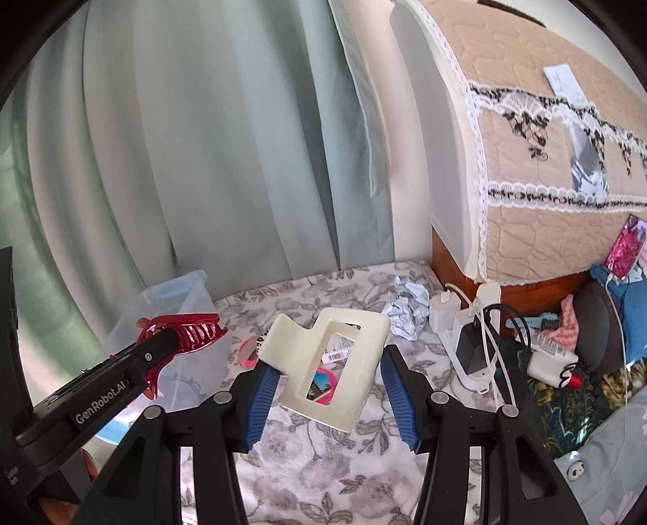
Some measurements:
For this image, is the camera closer to point (451, 343) or not, when compared with point (365, 296)? Yes or no?
yes
Determine whether point (208, 236) is located at a distance greater than 46 inches from the camera. Yes or no?
no
Camera-to-point (319, 291) range?
approximately 21.5 inches
How far is point (208, 236) away from point (373, 245)?
approximately 14.1 inches
